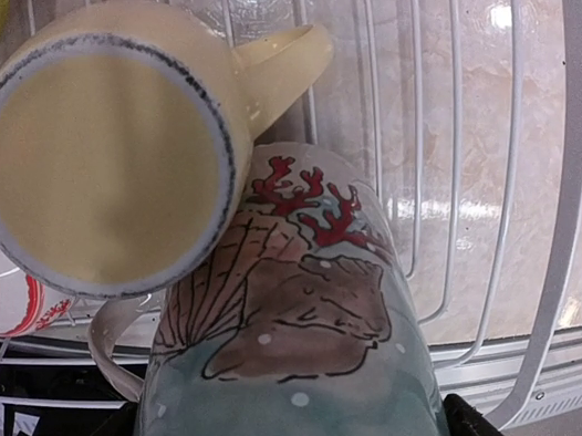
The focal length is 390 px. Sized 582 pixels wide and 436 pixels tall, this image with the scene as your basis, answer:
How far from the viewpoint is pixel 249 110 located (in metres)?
0.086

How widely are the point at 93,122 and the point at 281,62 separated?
2.17 inches

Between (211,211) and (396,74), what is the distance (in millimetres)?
147

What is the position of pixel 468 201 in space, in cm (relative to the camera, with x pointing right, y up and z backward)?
(10.6, 1.0, -21.7)

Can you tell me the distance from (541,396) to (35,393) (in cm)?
46.0

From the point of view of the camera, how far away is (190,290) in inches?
3.54

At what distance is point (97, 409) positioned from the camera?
0.718 feet

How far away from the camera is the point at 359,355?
0.072 metres

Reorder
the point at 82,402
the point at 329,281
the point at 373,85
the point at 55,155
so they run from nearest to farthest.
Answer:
the point at 55,155 < the point at 329,281 < the point at 373,85 < the point at 82,402

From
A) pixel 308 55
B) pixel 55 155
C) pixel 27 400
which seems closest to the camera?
pixel 55 155

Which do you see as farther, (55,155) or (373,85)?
(373,85)

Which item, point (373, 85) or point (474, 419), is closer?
point (474, 419)

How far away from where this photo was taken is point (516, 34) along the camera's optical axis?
17.5cm

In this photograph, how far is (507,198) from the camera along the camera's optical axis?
0.216 m

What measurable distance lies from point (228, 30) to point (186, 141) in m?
0.126

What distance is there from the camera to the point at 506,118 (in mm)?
198

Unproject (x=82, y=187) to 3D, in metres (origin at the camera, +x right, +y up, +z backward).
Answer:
(-0.040, 0.006, -0.067)

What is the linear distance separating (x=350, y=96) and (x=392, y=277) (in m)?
0.117

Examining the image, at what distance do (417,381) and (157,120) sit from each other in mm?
72

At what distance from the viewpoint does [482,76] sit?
7.37 inches

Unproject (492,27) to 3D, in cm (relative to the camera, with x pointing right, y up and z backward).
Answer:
(11.0, 10.4, -17.6)

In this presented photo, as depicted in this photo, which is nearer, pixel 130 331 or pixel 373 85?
pixel 373 85

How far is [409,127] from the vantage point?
0.196 metres
